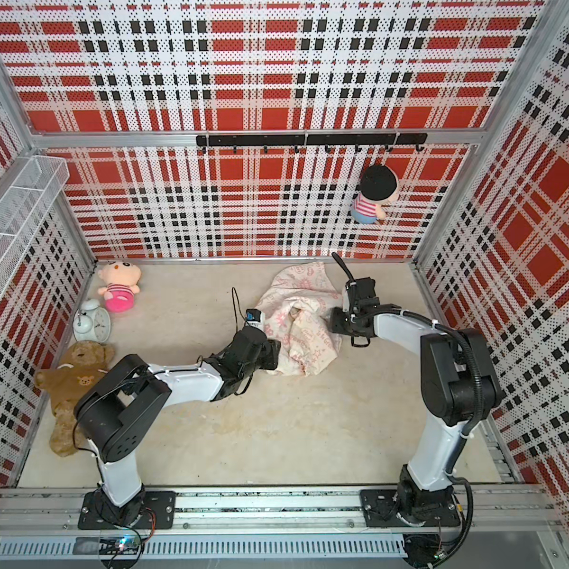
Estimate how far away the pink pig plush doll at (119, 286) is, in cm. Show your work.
Endpoints: (117, 312), (121, 261)
Physical span ~ 16.7 cm
Apparent span = sqrt((121 - 117)**2 + (312 - 261)**2) = 51 px
Focal length ~ 350 px
Distance = focal length * physical span / apparent span = 350 * 16.7 / 51 = 114.6 cm
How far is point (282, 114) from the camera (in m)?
0.882
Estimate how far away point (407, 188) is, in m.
1.065
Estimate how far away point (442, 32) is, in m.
0.752
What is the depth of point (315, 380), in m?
0.946
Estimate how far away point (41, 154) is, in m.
0.932
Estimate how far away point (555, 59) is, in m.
0.737
